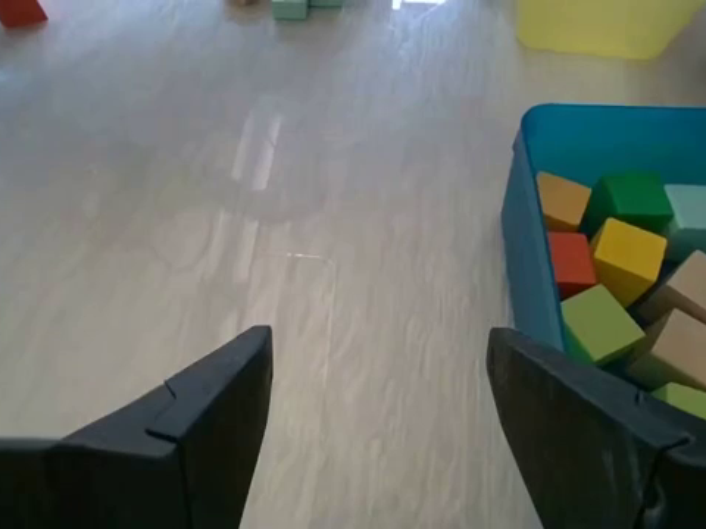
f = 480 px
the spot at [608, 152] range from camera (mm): 273
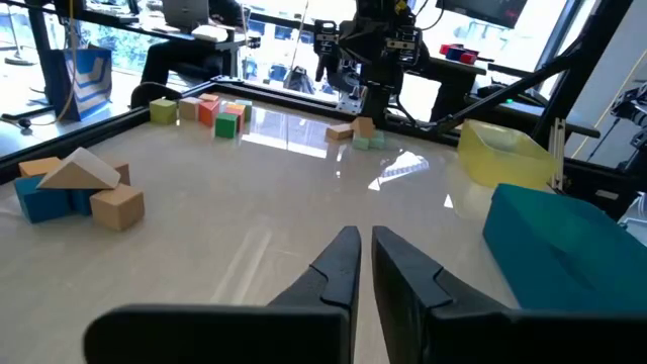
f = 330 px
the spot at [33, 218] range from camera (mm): 291
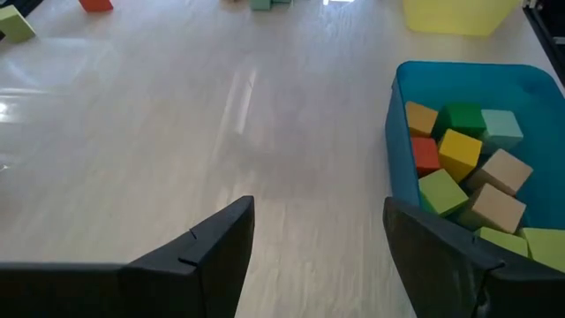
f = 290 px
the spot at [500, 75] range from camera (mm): 248
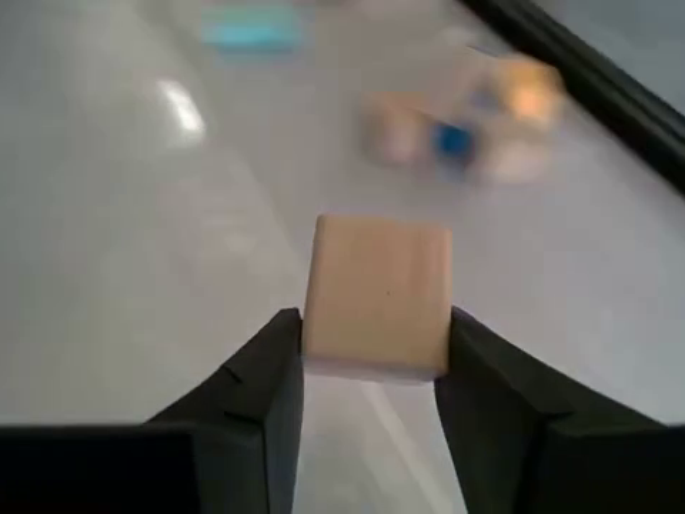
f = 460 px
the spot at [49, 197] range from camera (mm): 261
